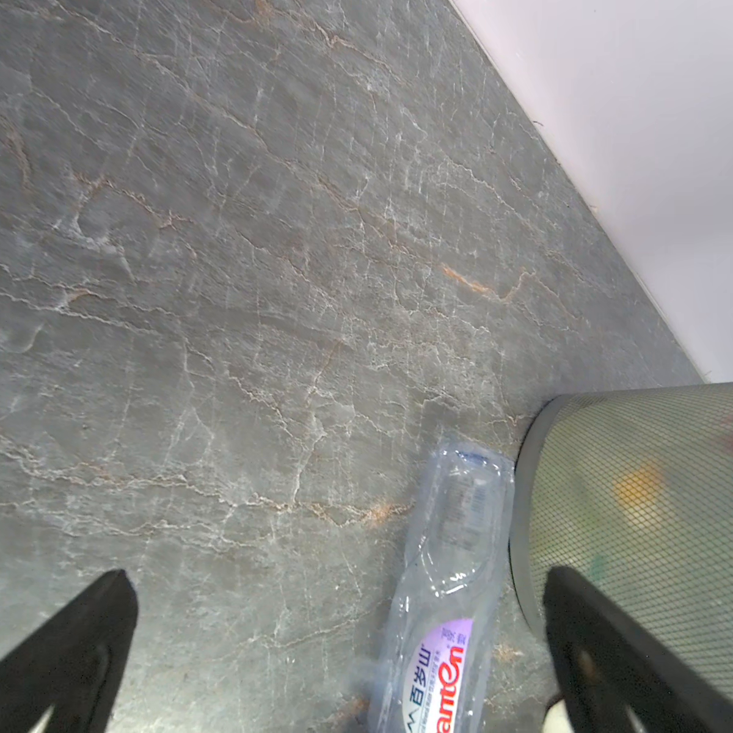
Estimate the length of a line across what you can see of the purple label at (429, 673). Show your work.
True size ≈ 2.8 cm
Opposite edges: (405, 669), (461, 679)
Apparent size = √((461 − 405)² + (679 − 669)²) = 57 px
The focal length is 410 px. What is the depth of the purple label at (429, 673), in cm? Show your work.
Distance = focal length × true size / apparent size = 410 × 2.8 / 57 = 20.1 cm
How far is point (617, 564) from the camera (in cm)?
26.3
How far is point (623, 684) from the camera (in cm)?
6.9
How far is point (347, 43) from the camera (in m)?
0.267
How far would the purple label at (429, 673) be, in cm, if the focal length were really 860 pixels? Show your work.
Distance = focal length × true size / apparent size = 860 × 2.8 / 57 = 42.2 cm
